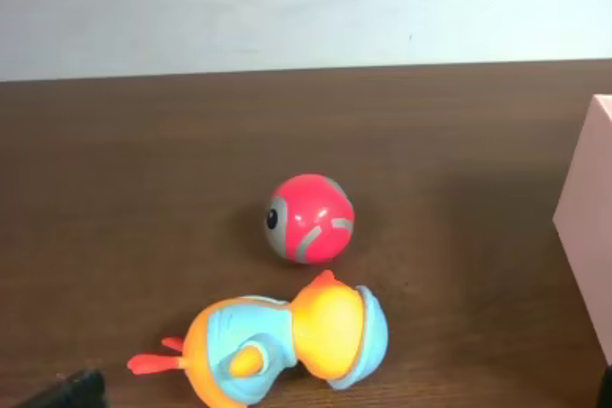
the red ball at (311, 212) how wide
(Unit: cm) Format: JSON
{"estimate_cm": 5.4}
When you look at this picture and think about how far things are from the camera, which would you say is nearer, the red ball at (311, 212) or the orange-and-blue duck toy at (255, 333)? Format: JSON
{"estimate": "orange-and-blue duck toy"}
